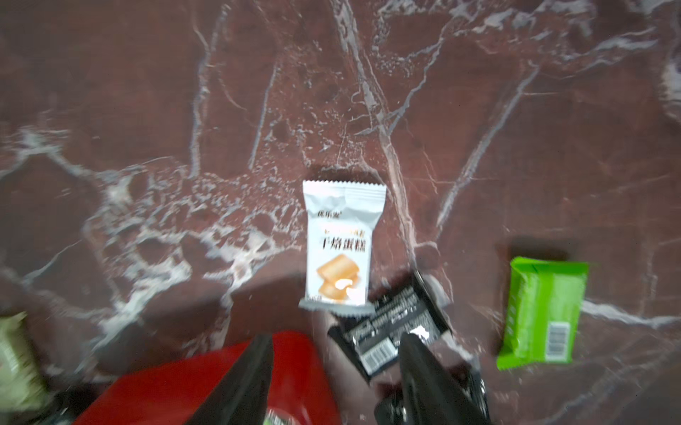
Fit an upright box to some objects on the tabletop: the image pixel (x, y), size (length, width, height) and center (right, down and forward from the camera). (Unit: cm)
- white snack packet: [343, 217], [8.6, 5.4, 1.6], [0.0, 2.3, 17.0] cm

